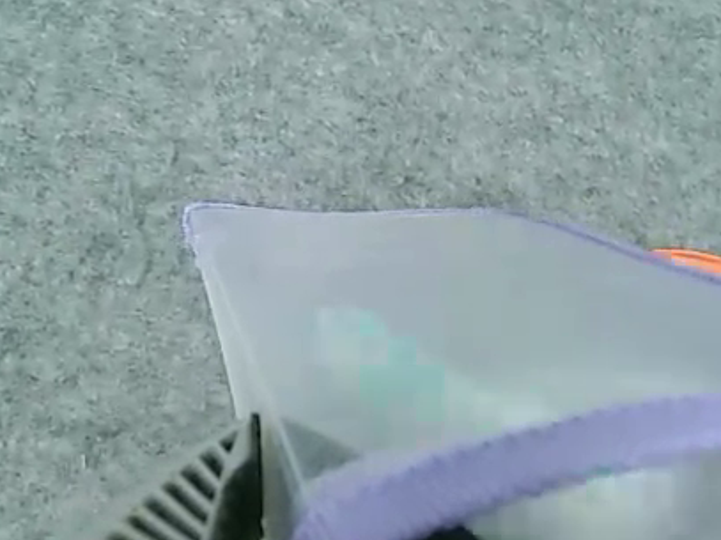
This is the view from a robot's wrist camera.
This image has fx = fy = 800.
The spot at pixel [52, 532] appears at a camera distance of 24.2 centimeters.
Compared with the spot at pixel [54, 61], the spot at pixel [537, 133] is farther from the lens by 4.6 centimeters.
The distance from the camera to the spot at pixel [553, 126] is 34.7 centimeters.
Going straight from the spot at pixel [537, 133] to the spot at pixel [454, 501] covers 26.8 centimeters.
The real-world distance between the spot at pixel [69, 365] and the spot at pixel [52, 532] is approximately 5.3 centimeters.
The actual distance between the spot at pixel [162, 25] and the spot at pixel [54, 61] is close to 4.4 centimeters.
